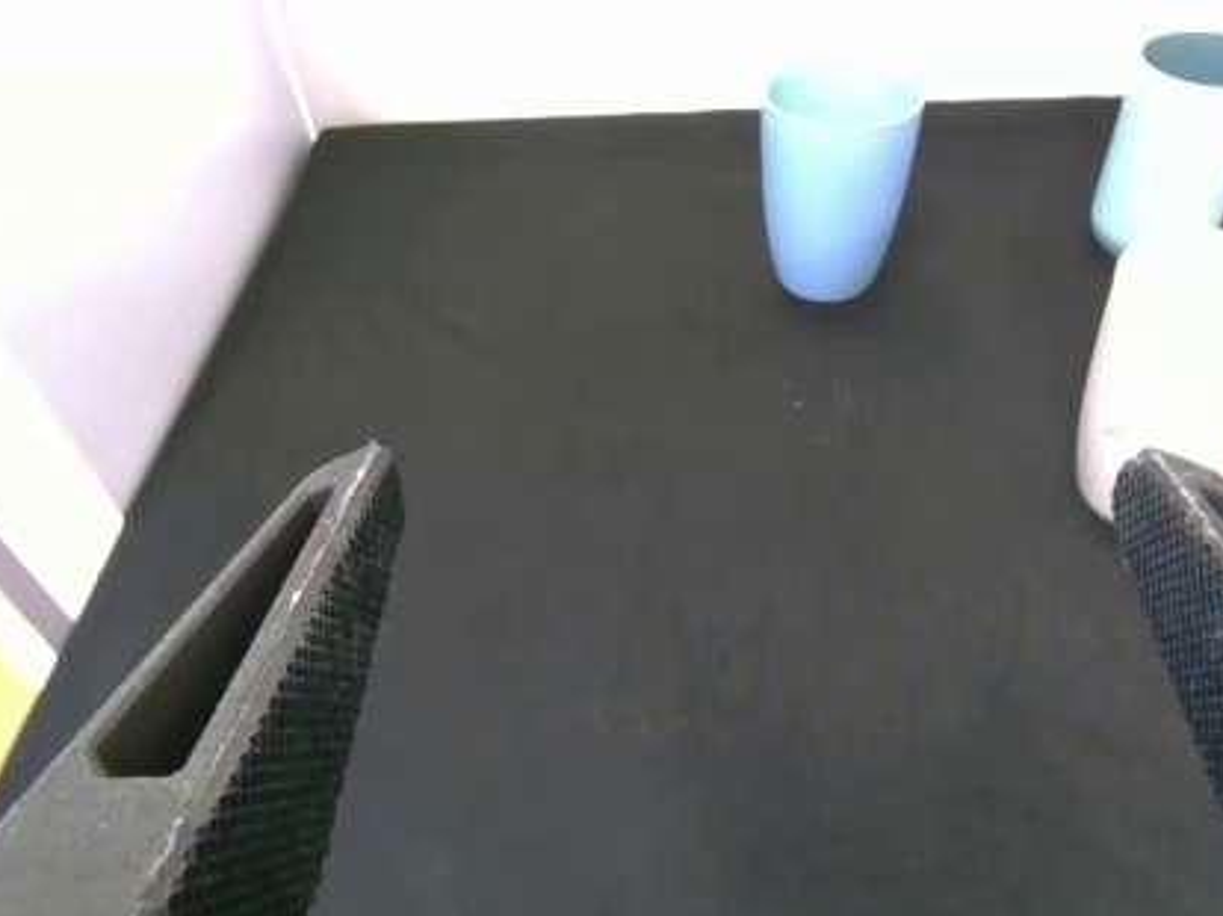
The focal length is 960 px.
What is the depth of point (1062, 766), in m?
0.328
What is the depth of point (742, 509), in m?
0.417
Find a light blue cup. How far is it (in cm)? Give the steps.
Location: (843, 223)
Edge pixels: (843, 72), (843, 299)
Span in the image = 299 − 72 = 227 px
Physical span ≈ 11.3 cm
Depth = focal length × physical span / span in the image = 960 × 11.3 / 227 = 47.8 cm
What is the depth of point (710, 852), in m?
0.312
